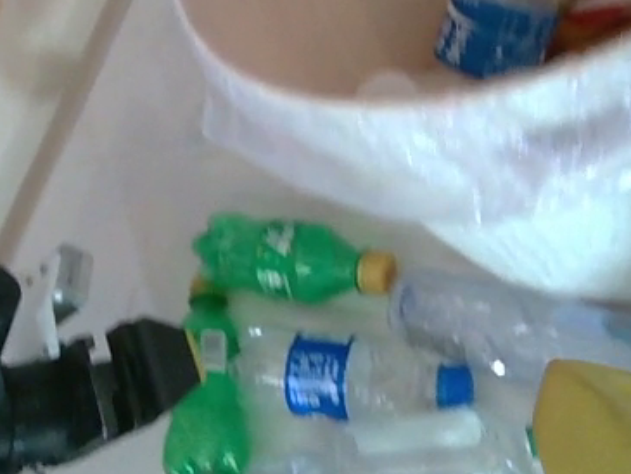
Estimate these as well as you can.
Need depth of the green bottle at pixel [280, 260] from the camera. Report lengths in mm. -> 486 mm
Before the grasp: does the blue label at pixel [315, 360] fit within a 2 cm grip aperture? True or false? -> false
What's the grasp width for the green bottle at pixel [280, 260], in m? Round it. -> 0.06 m
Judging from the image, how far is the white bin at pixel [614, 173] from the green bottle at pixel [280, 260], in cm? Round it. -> 29 cm
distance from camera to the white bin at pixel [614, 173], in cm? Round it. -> 22 cm
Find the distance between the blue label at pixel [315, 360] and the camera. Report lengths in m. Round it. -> 0.44 m
